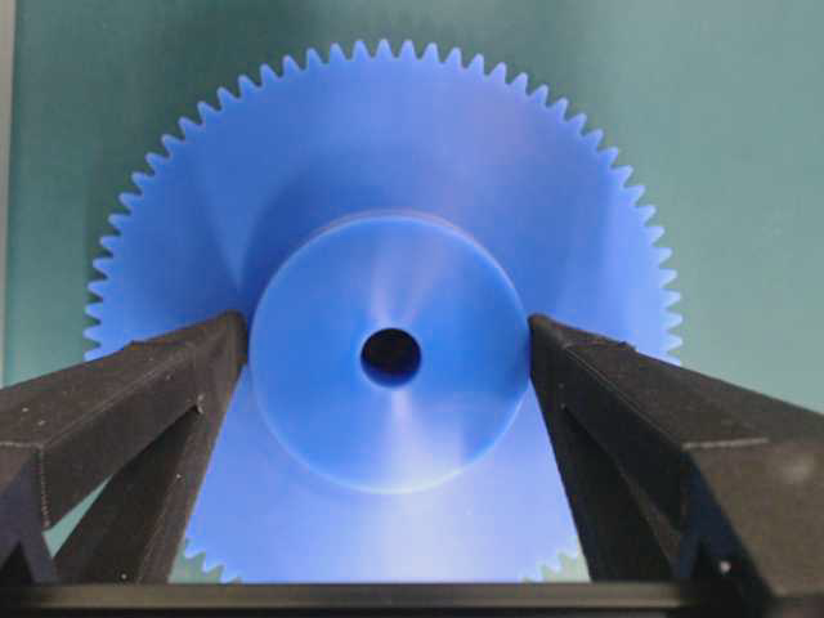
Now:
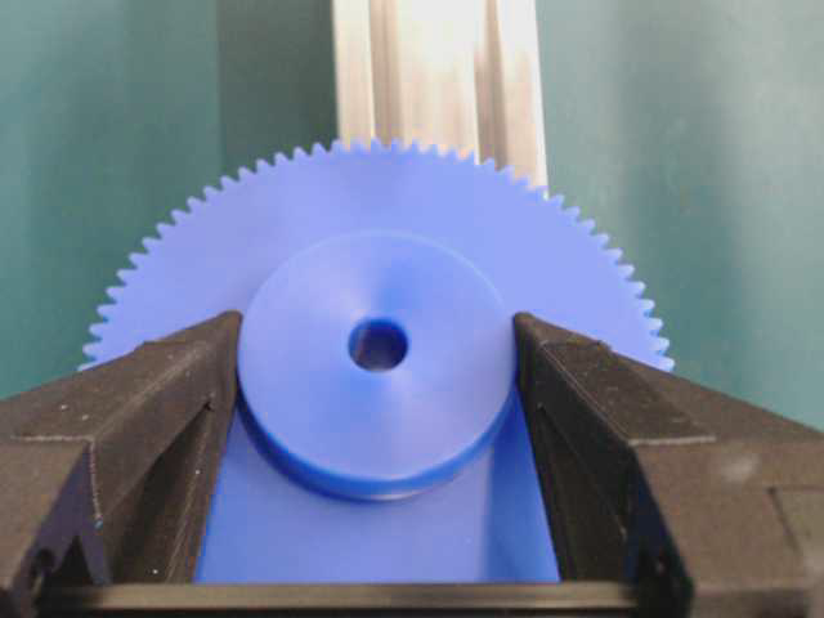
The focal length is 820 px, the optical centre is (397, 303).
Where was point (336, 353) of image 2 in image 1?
moved
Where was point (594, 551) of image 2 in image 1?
on the gripper
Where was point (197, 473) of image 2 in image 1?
moved
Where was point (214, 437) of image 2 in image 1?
moved
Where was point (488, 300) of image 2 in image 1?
moved
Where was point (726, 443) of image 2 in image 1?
on the gripper
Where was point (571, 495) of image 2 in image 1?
on the gripper
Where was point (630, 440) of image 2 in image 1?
on the gripper
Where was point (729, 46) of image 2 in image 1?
out of view
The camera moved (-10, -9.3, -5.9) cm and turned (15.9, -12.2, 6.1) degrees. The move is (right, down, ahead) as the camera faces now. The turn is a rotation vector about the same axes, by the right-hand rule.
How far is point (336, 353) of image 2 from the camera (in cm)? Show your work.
Match in image 1: it moved, so can't triangulate
Depth by eye ≈ 15.8 cm
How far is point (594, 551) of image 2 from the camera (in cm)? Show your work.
Match in image 1: it moves with the camera, so can't triangulate
Depth by eye ≈ 12.5 cm
